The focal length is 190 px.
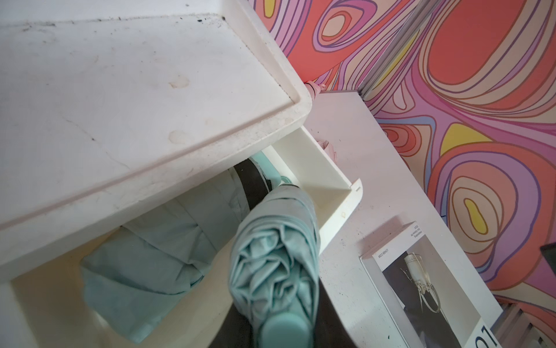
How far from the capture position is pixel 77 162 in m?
0.126

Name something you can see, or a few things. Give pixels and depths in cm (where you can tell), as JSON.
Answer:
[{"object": "drawer", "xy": [330, 180], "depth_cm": 23.4}, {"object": "teal umbrella", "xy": [274, 256]}]

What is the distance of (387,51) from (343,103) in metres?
0.211

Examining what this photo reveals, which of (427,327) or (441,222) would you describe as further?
(441,222)

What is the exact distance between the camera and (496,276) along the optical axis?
0.522 metres

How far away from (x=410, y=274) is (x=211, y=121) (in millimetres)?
458

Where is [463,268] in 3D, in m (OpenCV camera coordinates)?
(0.468, 0.232, 0.493)

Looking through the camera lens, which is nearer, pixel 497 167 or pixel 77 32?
pixel 77 32

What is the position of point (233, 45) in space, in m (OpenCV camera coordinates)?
(-0.055, -0.140, 0.231)

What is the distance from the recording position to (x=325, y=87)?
694 millimetres

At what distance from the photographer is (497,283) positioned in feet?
1.708

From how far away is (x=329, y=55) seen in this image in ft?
1.933

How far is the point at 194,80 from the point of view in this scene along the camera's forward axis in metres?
0.188

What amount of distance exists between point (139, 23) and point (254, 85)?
0.129 m

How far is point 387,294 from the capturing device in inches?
14.87

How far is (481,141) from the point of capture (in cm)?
50.2

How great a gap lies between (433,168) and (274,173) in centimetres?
61.5

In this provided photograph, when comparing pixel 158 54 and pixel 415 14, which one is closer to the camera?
pixel 158 54
